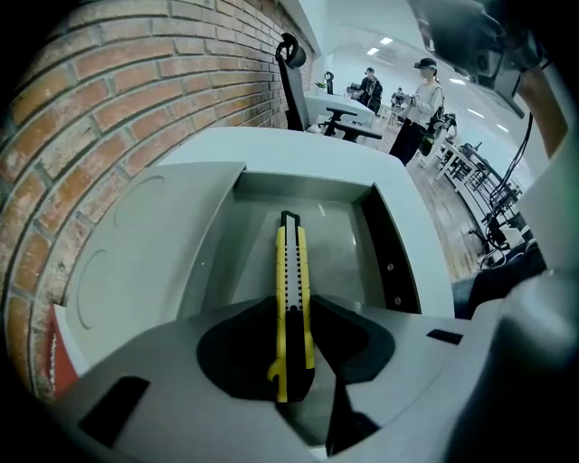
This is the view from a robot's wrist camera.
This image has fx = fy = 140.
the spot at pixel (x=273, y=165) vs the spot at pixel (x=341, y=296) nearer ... spot at pixel (x=341, y=296)
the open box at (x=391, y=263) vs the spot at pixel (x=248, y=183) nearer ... open box at (x=391, y=263)
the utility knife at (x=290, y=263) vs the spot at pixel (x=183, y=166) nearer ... utility knife at (x=290, y=263)
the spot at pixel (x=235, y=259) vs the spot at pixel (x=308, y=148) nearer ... spot at pixel (x=235, y=259)
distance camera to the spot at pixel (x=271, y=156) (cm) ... 23.0
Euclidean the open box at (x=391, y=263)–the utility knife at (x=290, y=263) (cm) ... 9.5
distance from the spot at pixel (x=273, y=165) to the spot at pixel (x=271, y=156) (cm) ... 3.3
